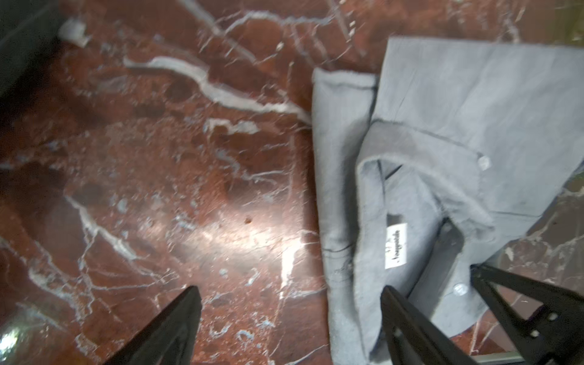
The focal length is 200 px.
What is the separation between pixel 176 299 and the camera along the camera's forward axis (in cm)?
8.3

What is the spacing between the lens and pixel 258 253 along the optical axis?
17.1 centimetres

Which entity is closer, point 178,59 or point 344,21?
point 178,59

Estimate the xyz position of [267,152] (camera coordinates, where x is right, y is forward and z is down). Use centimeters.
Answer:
(-1.8, 15.7, -2.1)

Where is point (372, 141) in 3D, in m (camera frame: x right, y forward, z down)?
(0.060, 0.150, -0.027)

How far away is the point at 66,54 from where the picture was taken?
0.115m

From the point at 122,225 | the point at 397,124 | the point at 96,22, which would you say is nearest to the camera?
the point at 96,22

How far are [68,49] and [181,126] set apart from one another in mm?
66

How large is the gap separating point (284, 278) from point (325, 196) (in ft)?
0.262

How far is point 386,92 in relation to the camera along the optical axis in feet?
0.522

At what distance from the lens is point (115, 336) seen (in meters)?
0.151

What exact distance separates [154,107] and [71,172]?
0.201ft

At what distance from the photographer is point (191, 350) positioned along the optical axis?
8.7 centimetres

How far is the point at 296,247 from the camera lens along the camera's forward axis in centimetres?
18.0

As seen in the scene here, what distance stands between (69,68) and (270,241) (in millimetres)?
163

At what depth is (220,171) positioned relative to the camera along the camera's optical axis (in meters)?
0.150

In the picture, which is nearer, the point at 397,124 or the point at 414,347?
the point at 414,347
